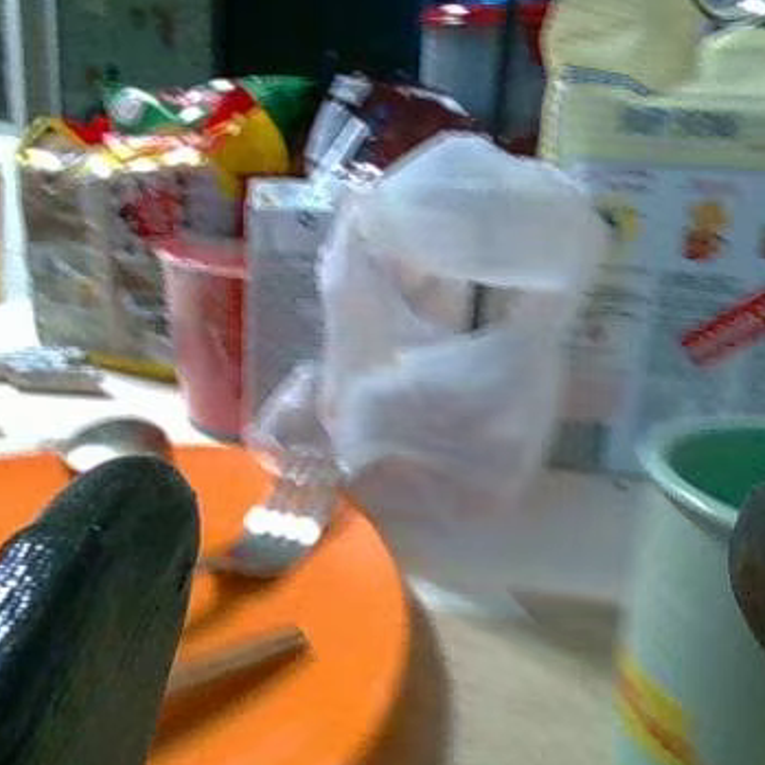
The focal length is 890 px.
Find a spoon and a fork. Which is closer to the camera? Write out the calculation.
Spoon: at (110, 439), depth ≈ 35.7 cm
Fork: at (281, 527), depth ≈ 29.4 cm
Compare the depths: 29.4 < 35.7
Answer: fork
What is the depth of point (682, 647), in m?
0.176
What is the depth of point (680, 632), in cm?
17.6
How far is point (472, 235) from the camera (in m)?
0.286
